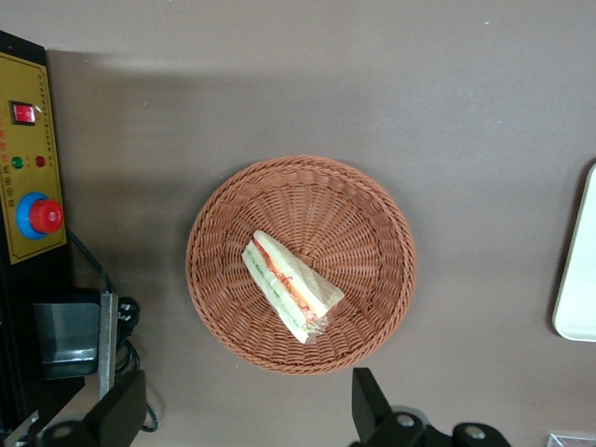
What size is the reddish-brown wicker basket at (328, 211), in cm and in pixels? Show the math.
Actual span ≈ 28.8 cm
Edge pixels: (186, 264), (414, 264)
Apparent span = 414 − 186 = 228 px
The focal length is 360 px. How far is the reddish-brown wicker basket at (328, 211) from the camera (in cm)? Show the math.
Distance from the camera = focal length × actual span / apparent span = 360 × 28.8 / 228 = 45.5 cm
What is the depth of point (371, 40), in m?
0.452
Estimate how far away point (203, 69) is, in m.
0.465
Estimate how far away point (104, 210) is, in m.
0.506
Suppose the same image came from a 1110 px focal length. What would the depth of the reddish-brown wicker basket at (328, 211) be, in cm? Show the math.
Distance from the camera = focal length × actual span / apparent span = 1110 × 28.8 / 228 = 140.2 cm
